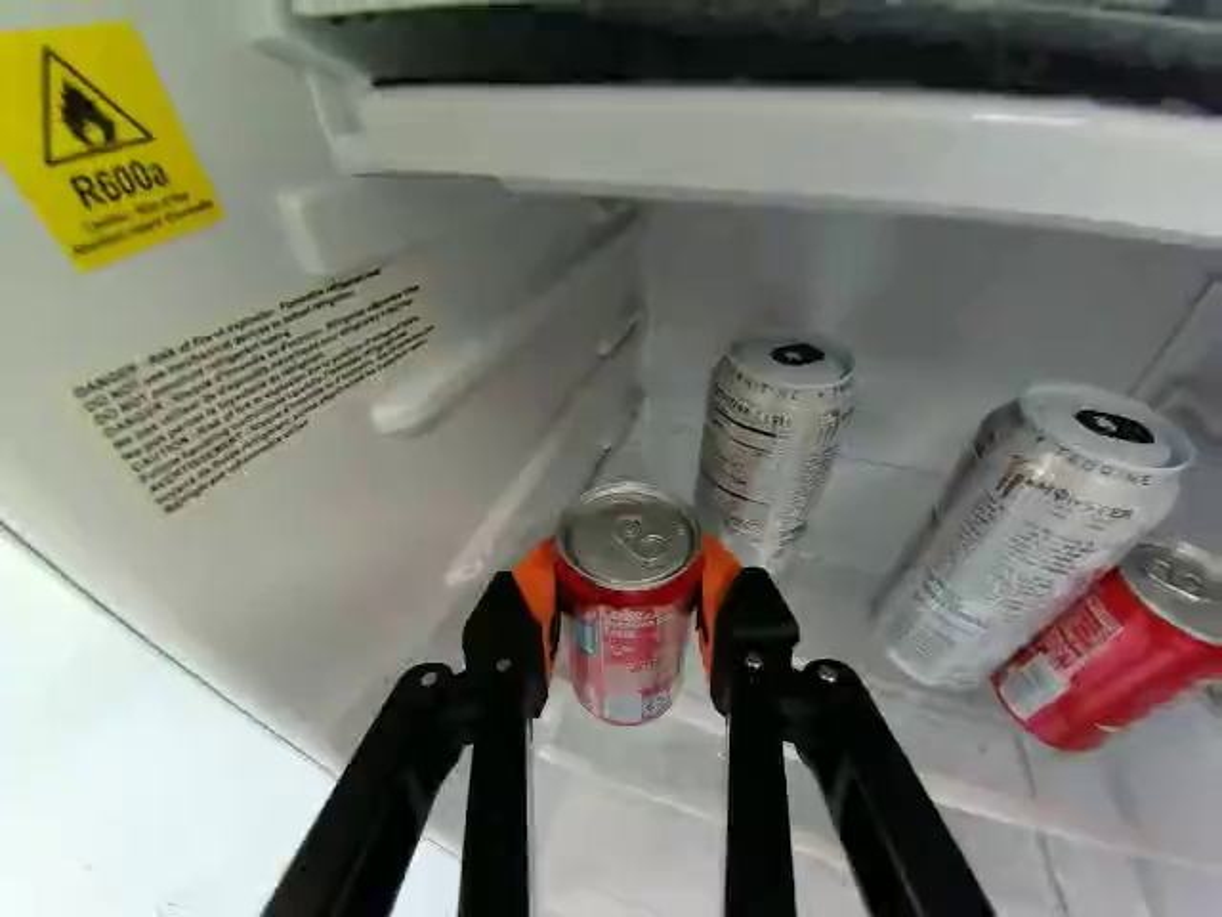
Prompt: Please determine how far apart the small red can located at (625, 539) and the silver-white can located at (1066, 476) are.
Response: about 6.2 inches

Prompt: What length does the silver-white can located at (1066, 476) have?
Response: about 6.3 inches

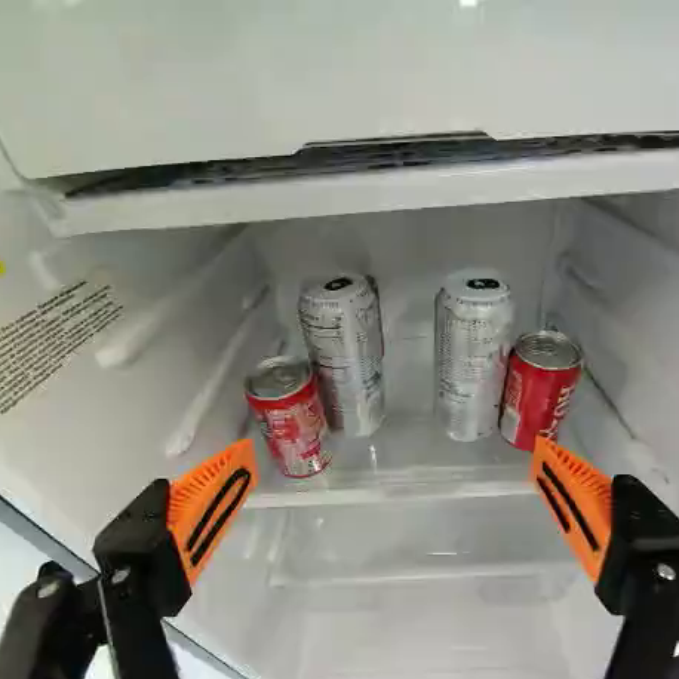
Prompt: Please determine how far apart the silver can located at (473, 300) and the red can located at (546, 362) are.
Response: about 3.2 inches

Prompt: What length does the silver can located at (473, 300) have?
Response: about 6.3 inches

